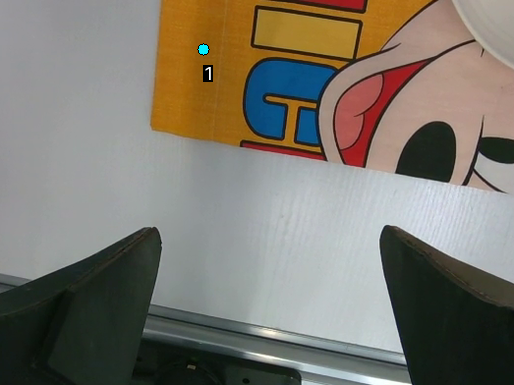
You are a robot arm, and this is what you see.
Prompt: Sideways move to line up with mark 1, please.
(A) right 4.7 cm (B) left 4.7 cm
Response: B

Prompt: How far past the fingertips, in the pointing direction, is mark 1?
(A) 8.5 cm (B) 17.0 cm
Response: B

